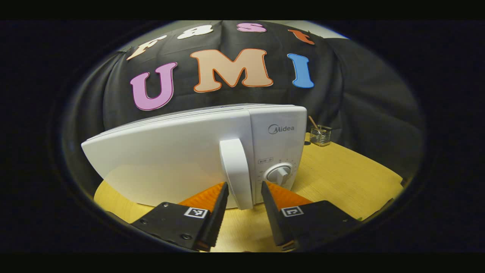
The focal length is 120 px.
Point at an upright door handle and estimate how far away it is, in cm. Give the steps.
Position in the image: (235, 172)
Endpoints: (225, 176), (249, 171)
Apparent size = sqrt((249 - 225)^2 + (176 - 171)^2) = 25 px
Actual size: about 2.4 cm
Depth = focal length * actual size / apparent size = 120 * 2.4 / 25 = 11.5 cm
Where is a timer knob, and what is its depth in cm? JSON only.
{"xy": [278, 174], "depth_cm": 15.6}
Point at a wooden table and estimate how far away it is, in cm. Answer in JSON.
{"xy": [341, 178], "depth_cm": 24.4}
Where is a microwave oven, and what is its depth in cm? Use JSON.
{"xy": [197, 151], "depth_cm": 12.8}
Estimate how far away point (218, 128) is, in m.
0.123
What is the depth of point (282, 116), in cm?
13.1
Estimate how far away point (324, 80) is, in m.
0.516
